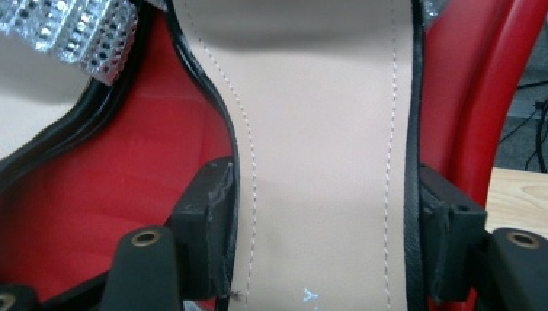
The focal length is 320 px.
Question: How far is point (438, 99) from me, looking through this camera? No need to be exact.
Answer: 4 inches

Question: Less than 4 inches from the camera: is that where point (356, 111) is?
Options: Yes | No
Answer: Yes

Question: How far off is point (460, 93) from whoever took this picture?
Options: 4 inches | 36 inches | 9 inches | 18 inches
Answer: 4 inches

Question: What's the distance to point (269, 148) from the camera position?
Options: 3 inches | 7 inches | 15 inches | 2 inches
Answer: 3 inches

